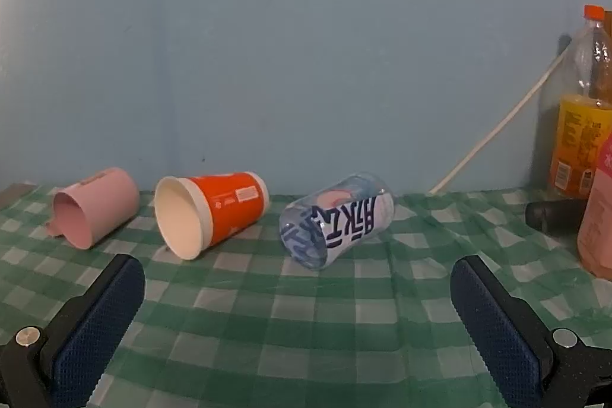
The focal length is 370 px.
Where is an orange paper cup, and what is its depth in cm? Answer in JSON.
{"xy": [199, 211], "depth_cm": 33.2}
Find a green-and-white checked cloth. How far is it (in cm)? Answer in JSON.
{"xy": [265, 399], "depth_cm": 20.5}
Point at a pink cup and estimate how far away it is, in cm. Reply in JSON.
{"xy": [100, 203], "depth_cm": 36.9}
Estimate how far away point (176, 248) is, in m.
0.372
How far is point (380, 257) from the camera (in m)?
0.356
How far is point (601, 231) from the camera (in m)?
0.262
